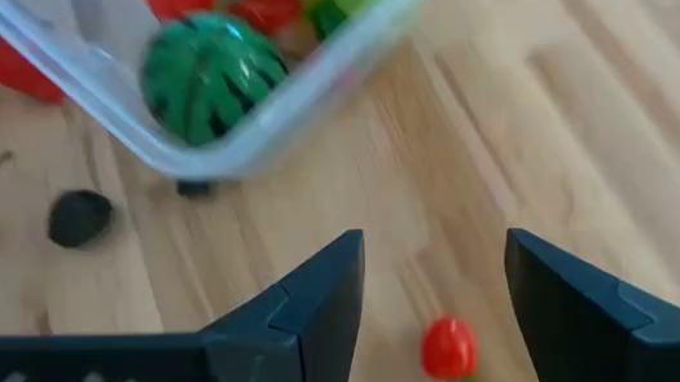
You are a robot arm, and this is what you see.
Nudge the small red tomato at pixel x=448, y=343 a little leftward in the picture: are the red fruit at pixel x=270, y=9 and the small red tomato at pixel x=448, y=343 then further apart or closer together? Return JSON. Answer: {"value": "closer together"}
When a scanner sweeps this picture from top to bottom, does it reach the small red tomato at pixel x=448, y=343 later than the red fruit at pixel x=270, y=9? Return JSON. Answer: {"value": "yes"}
Is the strip of image to the left of the small red tomato at pixel x=448, y=343 narrower than the strip to its right? Return JSON. Answer: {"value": "no"}
